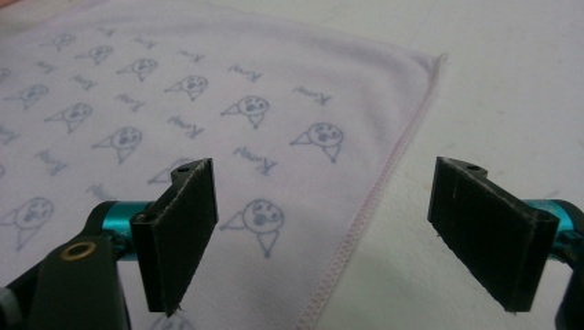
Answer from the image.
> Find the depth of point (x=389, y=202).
14.4 centimeters
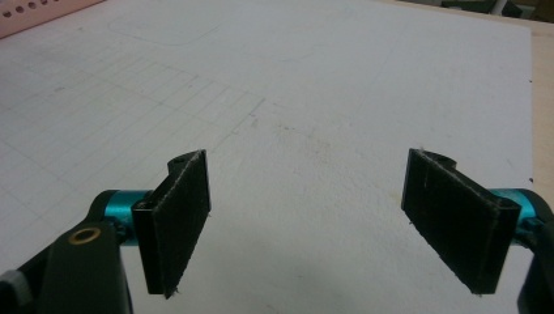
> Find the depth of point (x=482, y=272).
6.8 centimeters
